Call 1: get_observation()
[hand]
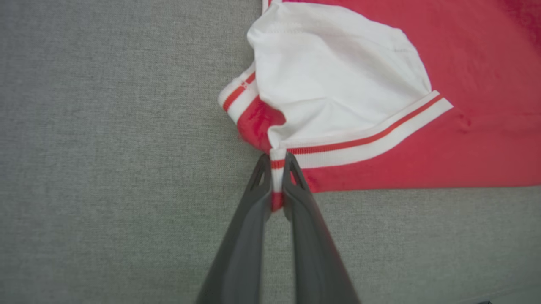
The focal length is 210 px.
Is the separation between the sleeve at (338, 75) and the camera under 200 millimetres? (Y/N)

Y

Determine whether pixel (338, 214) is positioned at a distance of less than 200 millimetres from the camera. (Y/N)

Y

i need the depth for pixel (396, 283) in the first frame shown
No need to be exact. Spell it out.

One hundred forty millimetres

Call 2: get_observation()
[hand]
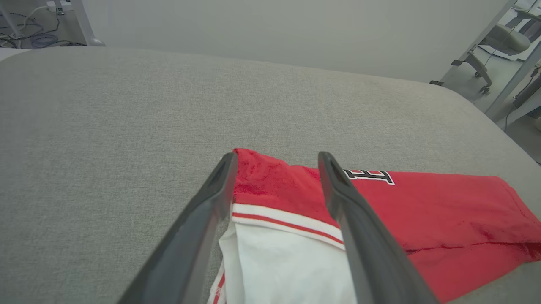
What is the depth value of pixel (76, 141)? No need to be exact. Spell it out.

Two hundred twenty-two millimetres

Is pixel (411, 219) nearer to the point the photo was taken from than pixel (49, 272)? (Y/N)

N

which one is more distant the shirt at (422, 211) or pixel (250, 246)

The shirt at (422, 211)

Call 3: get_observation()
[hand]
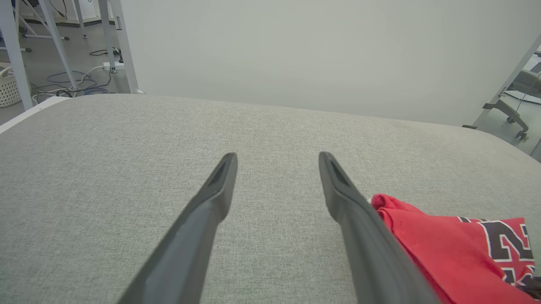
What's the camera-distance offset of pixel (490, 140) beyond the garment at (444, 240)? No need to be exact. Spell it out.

Three hundred four millimetres

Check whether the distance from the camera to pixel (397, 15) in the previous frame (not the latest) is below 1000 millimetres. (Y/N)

Y

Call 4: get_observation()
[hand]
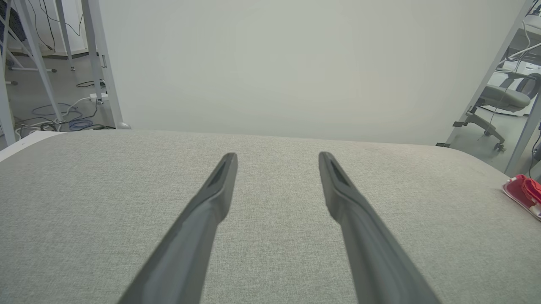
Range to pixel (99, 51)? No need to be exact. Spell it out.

Five hundred sixty-seven millimetres

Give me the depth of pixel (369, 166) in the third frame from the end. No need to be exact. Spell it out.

Two hundred eighty-four millimetres

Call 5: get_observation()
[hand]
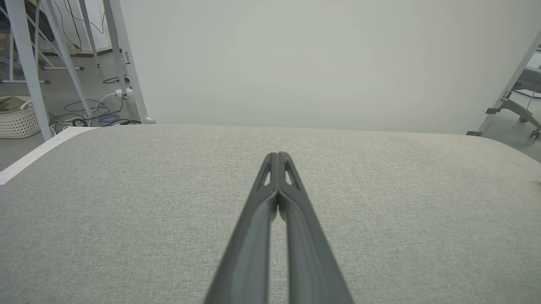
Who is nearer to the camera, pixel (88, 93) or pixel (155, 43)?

Pixel (155, 43)

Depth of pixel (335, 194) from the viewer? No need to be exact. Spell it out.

Two hundred ninety-one millimetres

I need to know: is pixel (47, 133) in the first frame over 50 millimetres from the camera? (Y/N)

Y

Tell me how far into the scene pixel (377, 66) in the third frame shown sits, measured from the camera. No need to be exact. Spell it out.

Six hundred nine millimetres

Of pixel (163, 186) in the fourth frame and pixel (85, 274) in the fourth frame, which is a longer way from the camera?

Pixel (163, 186) in the fourth frame

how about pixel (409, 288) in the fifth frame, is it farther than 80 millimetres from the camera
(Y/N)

Y

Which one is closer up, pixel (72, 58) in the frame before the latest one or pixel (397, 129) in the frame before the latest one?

Pixel (397, 129) in the frame before the latest one

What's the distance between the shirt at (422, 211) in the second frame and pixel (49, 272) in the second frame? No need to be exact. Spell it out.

Three hundred eighty-two millimetres

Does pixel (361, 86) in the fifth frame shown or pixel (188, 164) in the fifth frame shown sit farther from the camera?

Pixel (361, 86) in the fifth frame shown

